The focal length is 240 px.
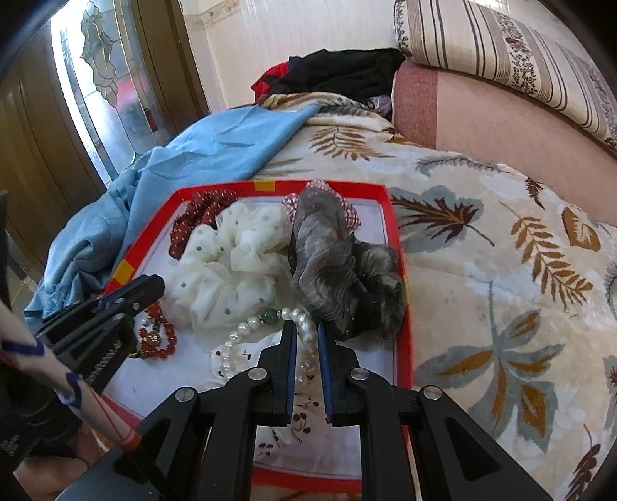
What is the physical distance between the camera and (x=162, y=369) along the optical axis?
150mm

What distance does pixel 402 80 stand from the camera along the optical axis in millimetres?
380

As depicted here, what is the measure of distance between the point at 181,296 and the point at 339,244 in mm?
115

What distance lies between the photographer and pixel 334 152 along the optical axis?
0.359 meters

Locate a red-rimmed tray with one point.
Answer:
[394, 241]

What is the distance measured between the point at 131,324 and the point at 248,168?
0.969 ft

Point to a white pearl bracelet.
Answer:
(247, 328)

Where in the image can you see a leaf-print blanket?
(501, 270)

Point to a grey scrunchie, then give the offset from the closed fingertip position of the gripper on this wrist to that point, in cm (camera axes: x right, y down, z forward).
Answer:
(336, 262), offset (1.5, -3.8, -0.8)

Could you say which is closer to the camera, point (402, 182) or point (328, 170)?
point (402, 182)

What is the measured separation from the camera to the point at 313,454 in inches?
4.38

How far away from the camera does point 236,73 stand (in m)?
0.760

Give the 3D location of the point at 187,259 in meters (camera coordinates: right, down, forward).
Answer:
(-0.098, -0.006, 0.181)

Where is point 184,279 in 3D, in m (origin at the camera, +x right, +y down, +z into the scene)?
(-0.087, 0.010, 0.157)

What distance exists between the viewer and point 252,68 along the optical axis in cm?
71.4

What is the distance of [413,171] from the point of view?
303 mm

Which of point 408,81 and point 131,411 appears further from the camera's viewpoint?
point 408,81

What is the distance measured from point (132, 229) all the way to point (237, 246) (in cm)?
17.2

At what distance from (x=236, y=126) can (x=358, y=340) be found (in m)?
0.525

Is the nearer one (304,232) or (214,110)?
(304,232)

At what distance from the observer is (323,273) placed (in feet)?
0.395
